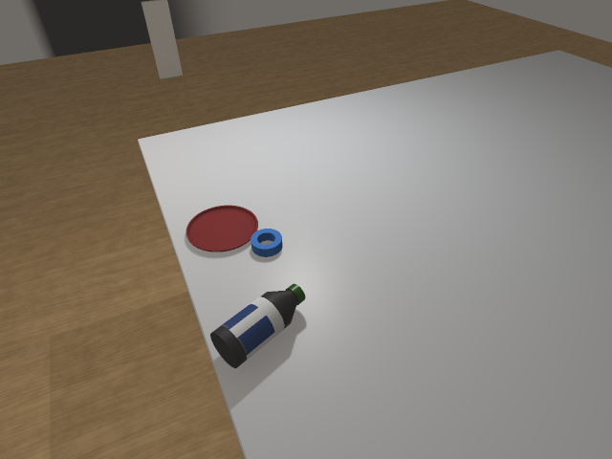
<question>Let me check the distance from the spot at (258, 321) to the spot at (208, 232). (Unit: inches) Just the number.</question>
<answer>10.9</answer>
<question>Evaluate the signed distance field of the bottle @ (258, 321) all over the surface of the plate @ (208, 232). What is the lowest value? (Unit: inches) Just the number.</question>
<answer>5.8</answer>
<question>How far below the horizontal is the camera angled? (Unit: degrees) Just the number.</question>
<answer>40</answer>
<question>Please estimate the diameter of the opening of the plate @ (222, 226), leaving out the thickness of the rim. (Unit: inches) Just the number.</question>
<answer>5.0</answer>
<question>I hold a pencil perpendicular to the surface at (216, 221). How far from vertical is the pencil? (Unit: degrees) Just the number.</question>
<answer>0</answer>
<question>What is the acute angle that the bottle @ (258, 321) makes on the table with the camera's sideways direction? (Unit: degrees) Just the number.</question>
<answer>46</answer>
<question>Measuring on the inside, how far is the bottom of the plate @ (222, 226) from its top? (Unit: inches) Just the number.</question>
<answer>0.3</answer>
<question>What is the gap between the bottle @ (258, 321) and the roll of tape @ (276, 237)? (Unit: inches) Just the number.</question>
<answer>4.2</answer>
